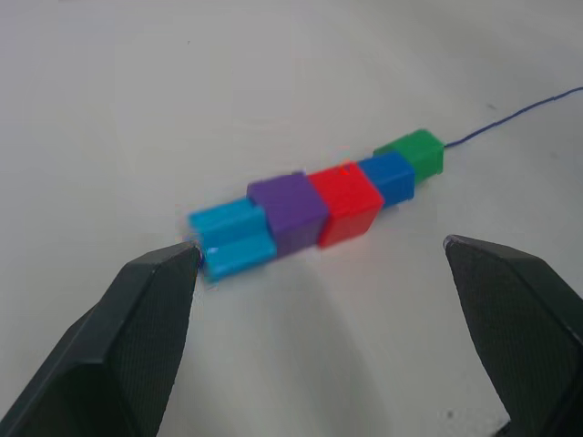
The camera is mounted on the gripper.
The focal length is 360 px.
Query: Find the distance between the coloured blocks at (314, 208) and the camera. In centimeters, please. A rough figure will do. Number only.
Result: 17
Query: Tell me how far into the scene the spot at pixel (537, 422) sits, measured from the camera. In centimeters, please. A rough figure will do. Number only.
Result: 6
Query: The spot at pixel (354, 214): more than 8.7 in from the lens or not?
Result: No.
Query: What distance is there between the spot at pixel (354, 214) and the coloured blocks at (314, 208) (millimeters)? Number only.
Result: 20
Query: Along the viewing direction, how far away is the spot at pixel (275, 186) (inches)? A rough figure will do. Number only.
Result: 7
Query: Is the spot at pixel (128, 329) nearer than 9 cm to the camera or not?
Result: Yes.
